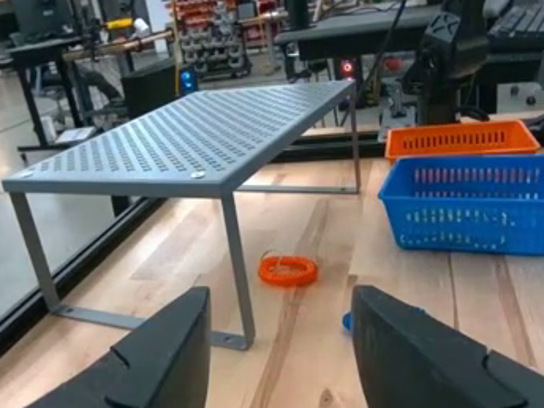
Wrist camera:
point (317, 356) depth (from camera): 366 mm
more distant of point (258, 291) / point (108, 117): point (108, 117)
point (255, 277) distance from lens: 483 mm
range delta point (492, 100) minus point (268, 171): 286 mm
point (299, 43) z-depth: 1173 mm
